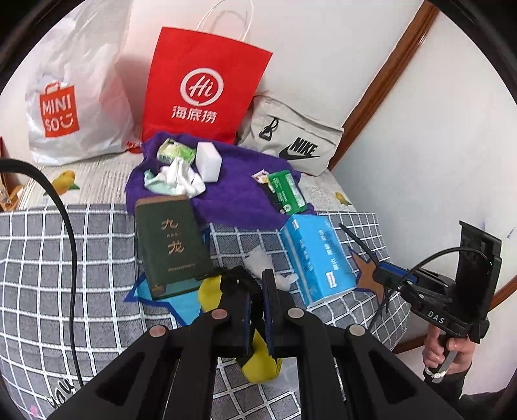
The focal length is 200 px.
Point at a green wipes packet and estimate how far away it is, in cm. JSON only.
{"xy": [282, 183], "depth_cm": 45.3}
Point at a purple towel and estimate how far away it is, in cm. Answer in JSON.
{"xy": [228, 206], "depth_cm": 31.7}
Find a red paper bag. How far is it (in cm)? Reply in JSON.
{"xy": [203, 80], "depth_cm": 30.5}
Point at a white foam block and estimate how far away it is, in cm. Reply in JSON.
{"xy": [209, 159], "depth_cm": 33.7}
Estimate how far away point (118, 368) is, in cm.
3.9
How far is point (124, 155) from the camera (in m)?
0.335
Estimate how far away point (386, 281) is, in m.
0.188
